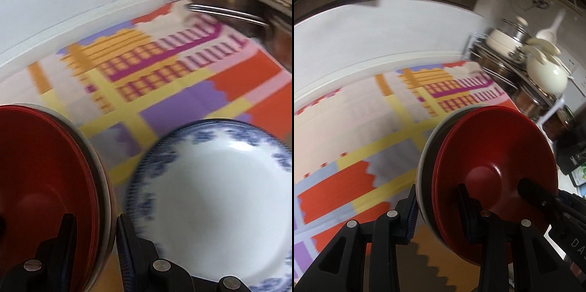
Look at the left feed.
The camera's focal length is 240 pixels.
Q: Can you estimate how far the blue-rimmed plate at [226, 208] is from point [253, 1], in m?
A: About 0.376 m.
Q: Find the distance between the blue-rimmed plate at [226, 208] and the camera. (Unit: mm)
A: Somewhere near 242 mm.
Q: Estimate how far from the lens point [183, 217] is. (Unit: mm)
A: Depth: 233 mm.
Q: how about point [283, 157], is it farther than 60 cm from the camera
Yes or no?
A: no
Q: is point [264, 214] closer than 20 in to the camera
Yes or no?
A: yes
